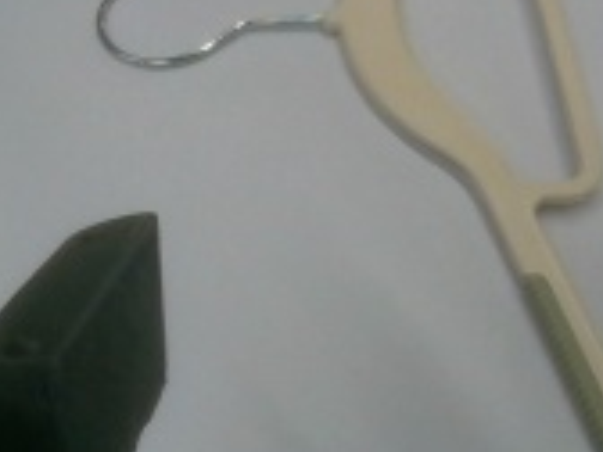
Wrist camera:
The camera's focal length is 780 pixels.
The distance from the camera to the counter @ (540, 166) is 0.23 meters.
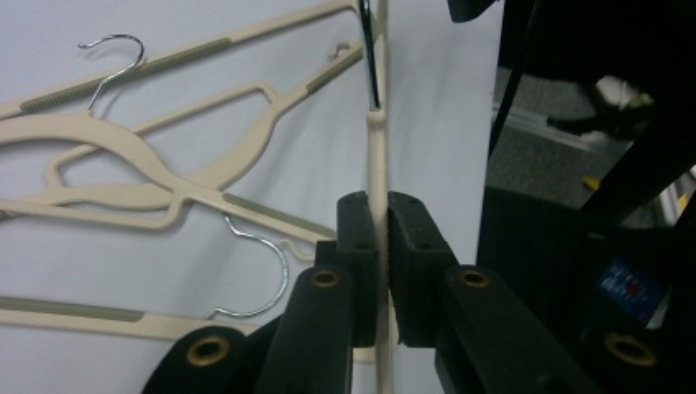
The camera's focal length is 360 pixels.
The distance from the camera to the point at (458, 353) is 0.06 meters.
